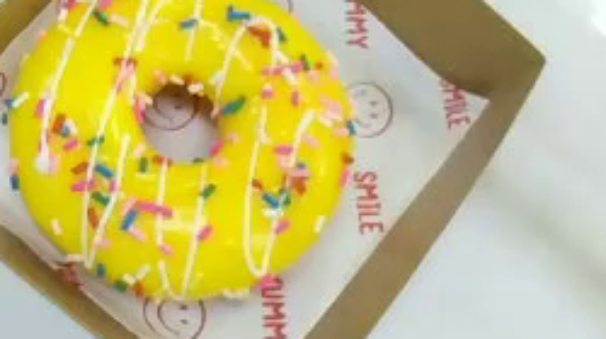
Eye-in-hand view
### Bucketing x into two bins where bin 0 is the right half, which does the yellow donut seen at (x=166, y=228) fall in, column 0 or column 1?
Column 1.

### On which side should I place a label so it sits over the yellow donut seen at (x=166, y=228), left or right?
Left.

